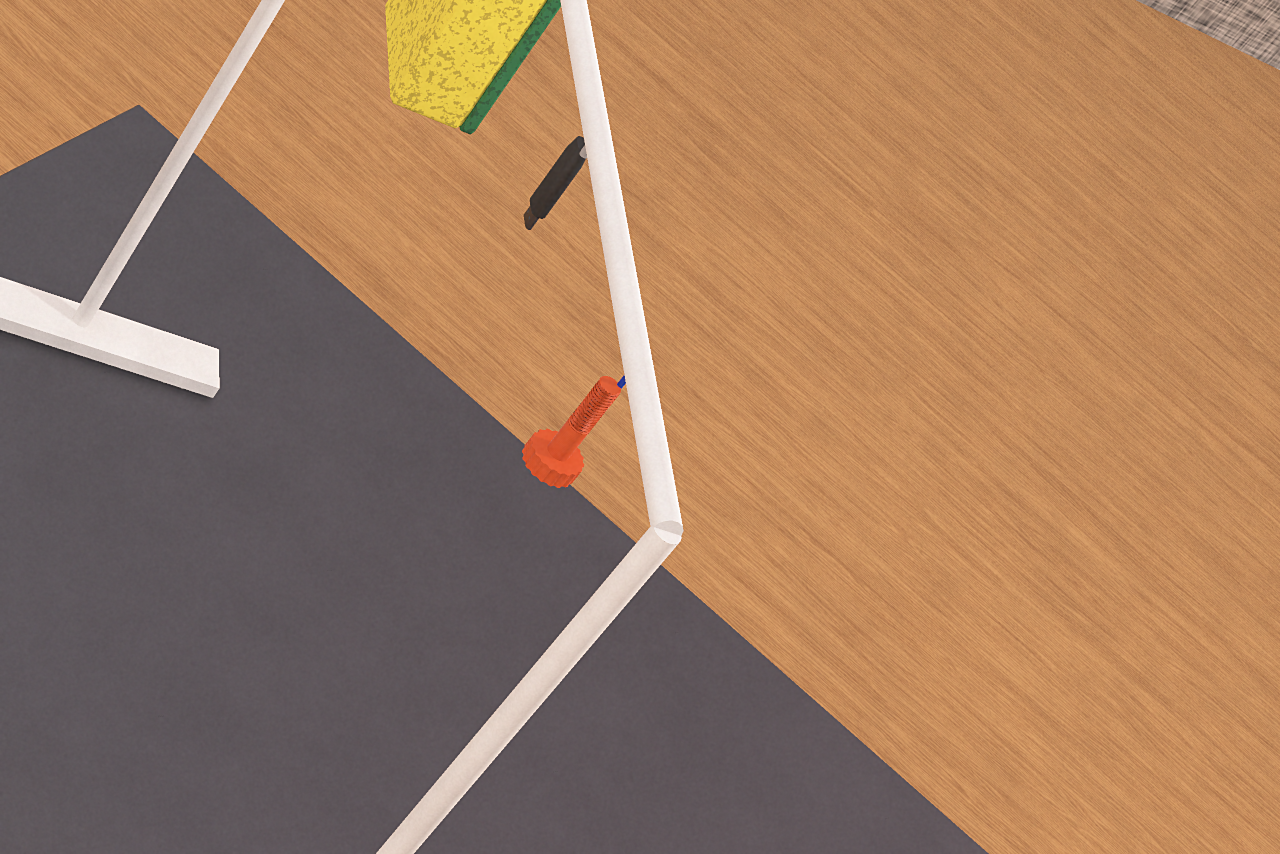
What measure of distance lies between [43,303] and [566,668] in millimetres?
670

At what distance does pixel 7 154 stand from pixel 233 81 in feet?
4.229

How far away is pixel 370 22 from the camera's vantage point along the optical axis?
9.850 feet

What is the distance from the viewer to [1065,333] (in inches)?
133.95

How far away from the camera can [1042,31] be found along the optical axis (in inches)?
157.74

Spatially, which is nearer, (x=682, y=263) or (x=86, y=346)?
(x=86, y=346)

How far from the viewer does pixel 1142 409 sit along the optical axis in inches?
132.97

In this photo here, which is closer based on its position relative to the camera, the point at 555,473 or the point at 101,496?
the point at 555,473

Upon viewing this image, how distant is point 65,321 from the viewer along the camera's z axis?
4.521 feet

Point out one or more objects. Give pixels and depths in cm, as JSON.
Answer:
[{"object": "plug", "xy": [555, 183], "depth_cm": 89.6}]

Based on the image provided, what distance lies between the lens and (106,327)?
1.392m

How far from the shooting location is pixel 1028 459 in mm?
3142

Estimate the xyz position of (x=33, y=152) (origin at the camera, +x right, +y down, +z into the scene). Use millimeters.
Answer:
(-581, -263, 2525)

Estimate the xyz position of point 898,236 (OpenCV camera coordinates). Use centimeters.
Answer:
(32.7, -24.1, 333.5)

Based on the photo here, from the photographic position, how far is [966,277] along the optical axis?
3.359m

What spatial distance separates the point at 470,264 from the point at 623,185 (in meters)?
0.333

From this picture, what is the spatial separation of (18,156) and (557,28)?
89.5cm

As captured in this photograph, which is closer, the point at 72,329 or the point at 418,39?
the point at 418,39
